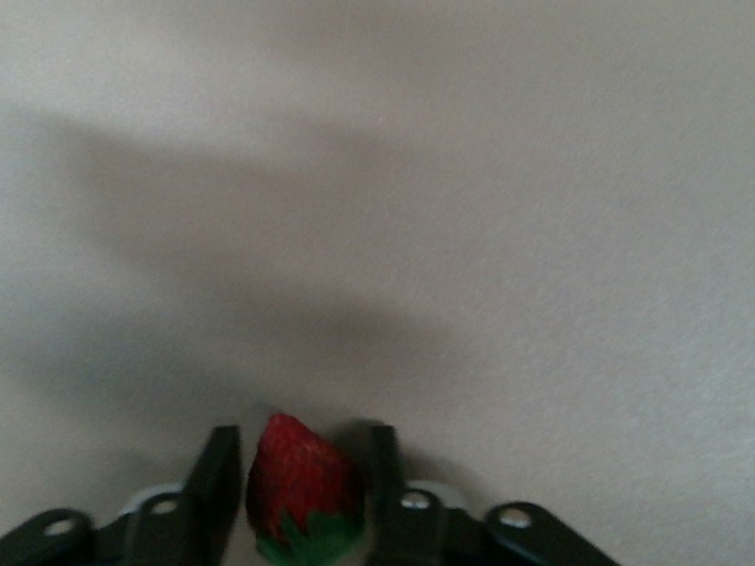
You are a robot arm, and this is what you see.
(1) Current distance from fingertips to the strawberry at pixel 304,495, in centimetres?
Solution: 3.4 centimetres from the fingertips.
